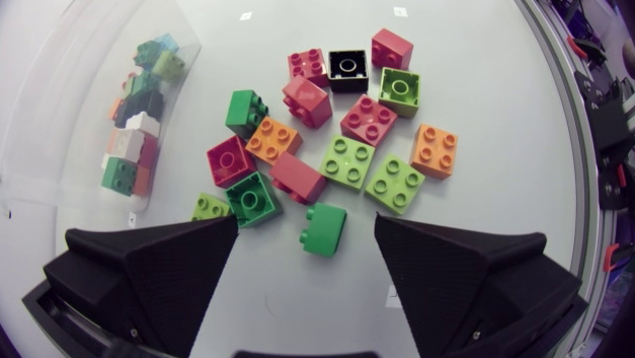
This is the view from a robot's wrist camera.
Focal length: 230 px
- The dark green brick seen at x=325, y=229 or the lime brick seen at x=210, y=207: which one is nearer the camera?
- the dark green brick
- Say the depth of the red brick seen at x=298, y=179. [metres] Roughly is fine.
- 0.15m
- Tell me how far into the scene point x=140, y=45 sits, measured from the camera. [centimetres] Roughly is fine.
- 14cm
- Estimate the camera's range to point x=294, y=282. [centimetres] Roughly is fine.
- 16cm
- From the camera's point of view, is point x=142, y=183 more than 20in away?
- no
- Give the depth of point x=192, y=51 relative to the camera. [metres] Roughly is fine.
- 0.22m
